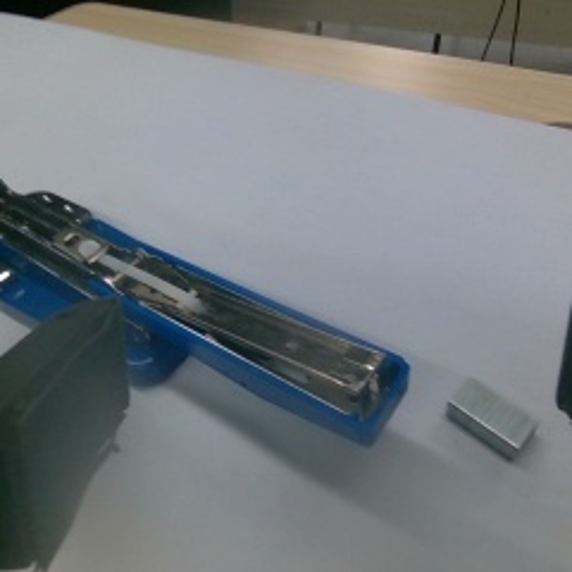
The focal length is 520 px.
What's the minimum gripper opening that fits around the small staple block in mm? 14mm
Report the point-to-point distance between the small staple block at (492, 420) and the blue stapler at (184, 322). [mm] 99mm
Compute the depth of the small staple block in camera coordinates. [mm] 156mm
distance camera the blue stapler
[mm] 164mm
